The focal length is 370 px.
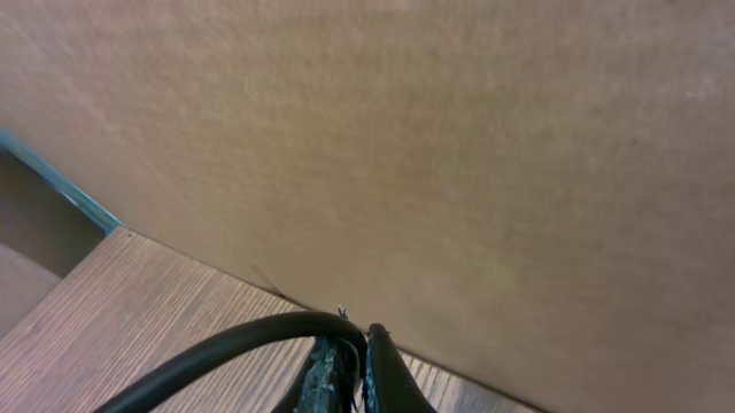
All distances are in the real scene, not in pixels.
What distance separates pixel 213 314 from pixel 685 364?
0.881 feet

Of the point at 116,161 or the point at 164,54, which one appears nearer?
the point at 164,54

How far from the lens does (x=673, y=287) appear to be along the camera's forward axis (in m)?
0.076

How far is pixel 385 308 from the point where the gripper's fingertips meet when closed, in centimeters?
8.4

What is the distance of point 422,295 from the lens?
0.143 m

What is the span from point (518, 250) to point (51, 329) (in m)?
0.388

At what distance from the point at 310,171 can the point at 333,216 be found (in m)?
0.021

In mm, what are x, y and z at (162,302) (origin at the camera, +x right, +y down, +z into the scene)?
(-162, 79, 298)

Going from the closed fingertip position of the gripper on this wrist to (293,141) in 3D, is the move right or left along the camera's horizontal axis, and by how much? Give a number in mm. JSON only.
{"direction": "left", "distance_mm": 19}

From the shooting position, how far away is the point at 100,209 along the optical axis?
0.369 m

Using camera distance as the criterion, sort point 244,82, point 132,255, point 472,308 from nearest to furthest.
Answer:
1. point 244,82
2. point 472,308
3. point 132,255

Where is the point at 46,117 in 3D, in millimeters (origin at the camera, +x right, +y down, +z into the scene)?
(-176, -48, 205)

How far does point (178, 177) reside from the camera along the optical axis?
175mm

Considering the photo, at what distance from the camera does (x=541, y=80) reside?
5.6 centimetres

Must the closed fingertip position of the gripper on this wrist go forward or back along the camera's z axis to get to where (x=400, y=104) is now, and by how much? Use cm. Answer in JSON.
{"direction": "back", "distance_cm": 2.1}

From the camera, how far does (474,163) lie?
7.6cm

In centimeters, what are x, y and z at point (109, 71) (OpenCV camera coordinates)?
(-8.6, -4.5, 12.5)

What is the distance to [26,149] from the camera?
0.317m

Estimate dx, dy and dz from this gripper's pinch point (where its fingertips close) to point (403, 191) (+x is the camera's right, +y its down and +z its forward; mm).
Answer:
(10, -38, 1)

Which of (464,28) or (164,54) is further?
(164,54)

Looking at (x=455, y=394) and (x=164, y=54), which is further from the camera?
(x=455, y=394)

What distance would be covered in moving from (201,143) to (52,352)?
11.33 inches

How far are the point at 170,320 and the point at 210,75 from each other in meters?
0.248

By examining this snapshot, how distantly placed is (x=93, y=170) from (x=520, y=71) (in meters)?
0.282

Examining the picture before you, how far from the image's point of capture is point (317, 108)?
0.285 ft

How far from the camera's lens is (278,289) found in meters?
0.255

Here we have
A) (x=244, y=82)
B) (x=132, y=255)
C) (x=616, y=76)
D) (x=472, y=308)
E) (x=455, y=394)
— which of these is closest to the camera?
(x=616, y=76)
